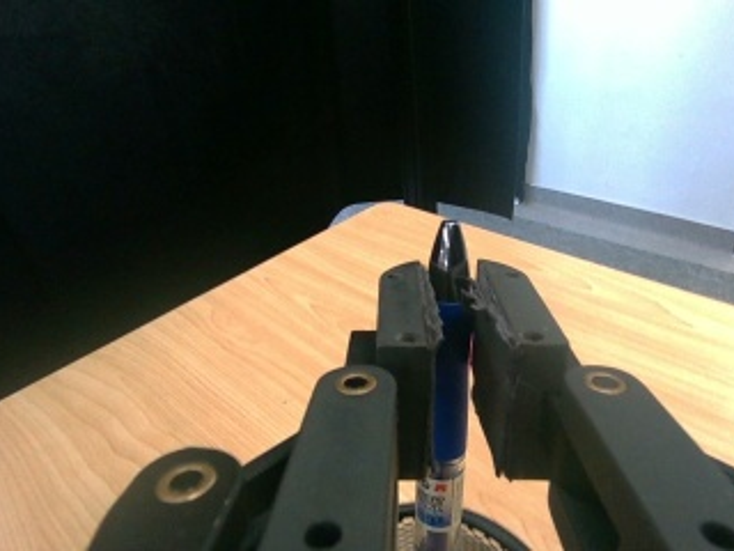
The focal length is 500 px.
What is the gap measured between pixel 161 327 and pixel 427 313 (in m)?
0.429

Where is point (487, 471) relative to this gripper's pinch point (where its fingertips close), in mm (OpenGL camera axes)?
(54, -110, -179)

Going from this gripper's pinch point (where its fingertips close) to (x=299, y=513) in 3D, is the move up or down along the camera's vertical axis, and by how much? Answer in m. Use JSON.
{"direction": "down", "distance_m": 0.017}

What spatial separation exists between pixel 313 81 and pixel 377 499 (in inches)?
55.47

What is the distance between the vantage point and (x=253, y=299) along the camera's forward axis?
48.4 cm

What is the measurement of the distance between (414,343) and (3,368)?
125.3 centimetres

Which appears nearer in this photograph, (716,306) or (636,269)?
(716,306)

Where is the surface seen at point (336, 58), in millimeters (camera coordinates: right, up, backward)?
(-81, 588, -1359)

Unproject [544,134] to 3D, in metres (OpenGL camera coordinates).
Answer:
(0.660, 0.523, -1.794)

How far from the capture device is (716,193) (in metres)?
1.474

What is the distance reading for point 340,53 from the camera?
53.71 inches

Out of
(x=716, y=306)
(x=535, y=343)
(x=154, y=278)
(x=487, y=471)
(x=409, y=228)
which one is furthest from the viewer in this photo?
(x=154, y=278)

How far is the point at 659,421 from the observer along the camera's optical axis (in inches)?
2.31

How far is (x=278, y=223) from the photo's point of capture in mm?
1405

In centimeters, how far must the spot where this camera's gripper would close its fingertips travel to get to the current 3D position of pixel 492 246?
42.0

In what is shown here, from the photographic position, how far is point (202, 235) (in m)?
1.261

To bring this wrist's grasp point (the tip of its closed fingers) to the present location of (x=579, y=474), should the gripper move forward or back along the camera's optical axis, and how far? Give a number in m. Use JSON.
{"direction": "back", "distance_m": 0.046}

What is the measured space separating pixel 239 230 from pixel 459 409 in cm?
128.3

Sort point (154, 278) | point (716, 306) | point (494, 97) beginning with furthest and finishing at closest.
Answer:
point (494, 97) > point (154, 278) > point (716, 306)

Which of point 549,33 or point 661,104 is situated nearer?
point 661,104

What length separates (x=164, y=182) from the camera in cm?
116.0

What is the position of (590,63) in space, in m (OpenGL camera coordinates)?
(0.723, 0.686, -1.547)

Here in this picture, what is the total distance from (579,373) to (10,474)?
0.397 m

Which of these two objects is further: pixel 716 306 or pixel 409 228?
pixel 409 228

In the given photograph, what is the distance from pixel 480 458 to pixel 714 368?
0.604 ft

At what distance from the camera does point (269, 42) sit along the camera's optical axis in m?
1.237

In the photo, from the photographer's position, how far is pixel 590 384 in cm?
6.8
